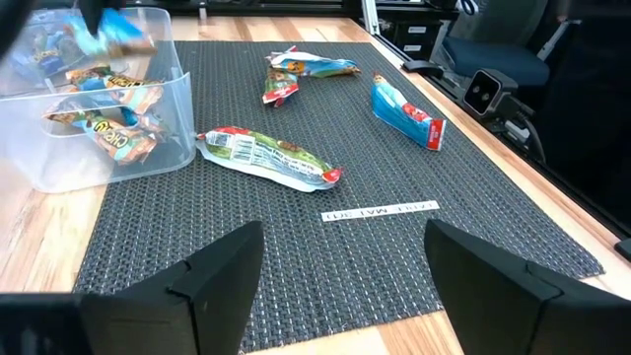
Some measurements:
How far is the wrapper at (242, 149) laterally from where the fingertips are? left: 0.077 meters
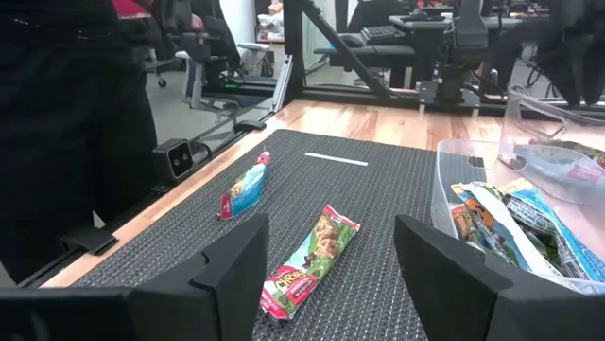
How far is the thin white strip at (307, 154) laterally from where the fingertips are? left: 0.007 meters
